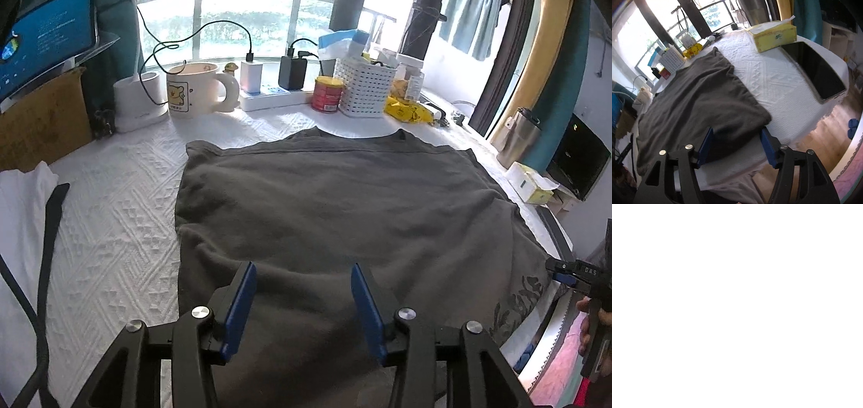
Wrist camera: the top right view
Am I right that the point at (691, 138) is closer to the camera than the yellow tissue box located at (772, 36), or not?
Yep.
Is the point at (810, 123) more in the foreground than the point at (666, 41)?
Yep.
From the camera's point of view, which is nearer: the point at (712, 21) or the point at (675, 32)? Answer in a sentence.
Comparing the point at (712, 21) and the point at (675, 32), the smaller distance from the camera belongs to the point at (675, 32).
Say which is nearer to the lens: the point at (681, 153) or the point at (718, 132). Answer in a sentence.
Checking the point at (681, 153) against the point at (718, 132), the one with less depth is the point at (681, 153).
How far apart are the point at (712, 21) and the yellow tissue box located at (772, 36) in real space, point to point? Answer in a sentence.
Taking depth into account, the point at (712, 21) and the yellow tissue box located at (772, 36) are 2.147 meters apart.
Any idea how far the point at (666, 41) is from the point at (675, 32)? Answer in a sentence.
From the point at (666, 41) to the point at (675, 32) it is 1.507 meters.
Estimate how far the point at (810, 123) lies from the point at (681, 153) in the physical scene. Answer in a sentence.
The point at (810, 123) lies at a distance from the point at (681, 153) of about 0.152 meters.
